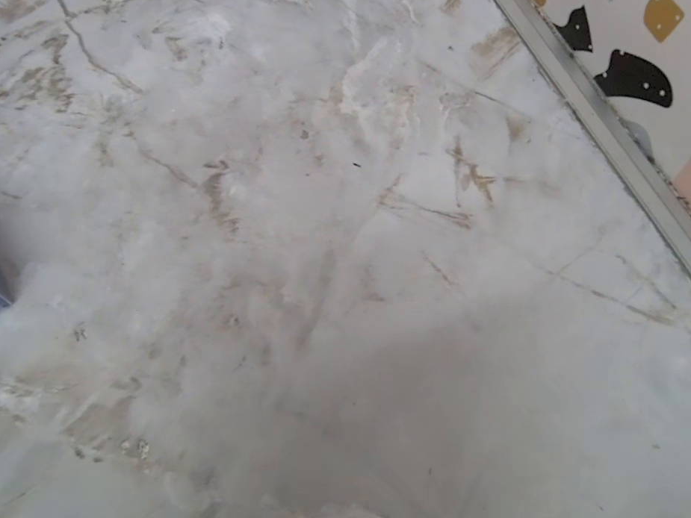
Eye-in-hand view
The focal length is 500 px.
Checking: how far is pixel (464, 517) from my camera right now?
157 millimetres
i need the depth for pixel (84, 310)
186 millimetres
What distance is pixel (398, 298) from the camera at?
189 millimetres
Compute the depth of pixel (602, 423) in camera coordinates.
170 millimetres
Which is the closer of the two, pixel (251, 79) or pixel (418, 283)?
pixel (418, 283)
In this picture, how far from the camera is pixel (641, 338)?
183 millimetres
